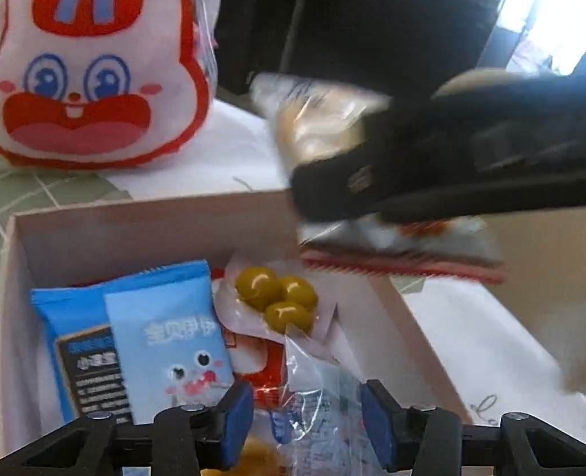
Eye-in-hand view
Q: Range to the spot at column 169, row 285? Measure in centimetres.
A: 20.5
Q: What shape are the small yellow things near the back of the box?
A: They are round, like little balls.
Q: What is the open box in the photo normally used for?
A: It is normally used for holding and storing things.
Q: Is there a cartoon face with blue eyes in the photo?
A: Yes, there is.
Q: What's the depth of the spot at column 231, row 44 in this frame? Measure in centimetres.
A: 213.1
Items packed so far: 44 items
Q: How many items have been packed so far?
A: So far, 44 items have been packed.
